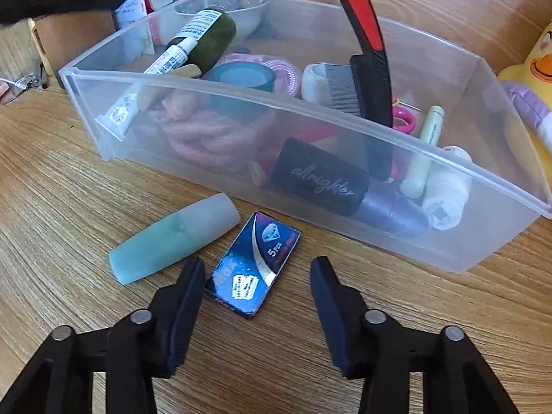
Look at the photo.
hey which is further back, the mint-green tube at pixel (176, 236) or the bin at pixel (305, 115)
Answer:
mint-green tube
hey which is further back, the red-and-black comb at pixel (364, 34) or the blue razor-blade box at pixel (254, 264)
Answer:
red-and-black comb
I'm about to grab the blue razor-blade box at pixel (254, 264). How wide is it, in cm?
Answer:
2.7
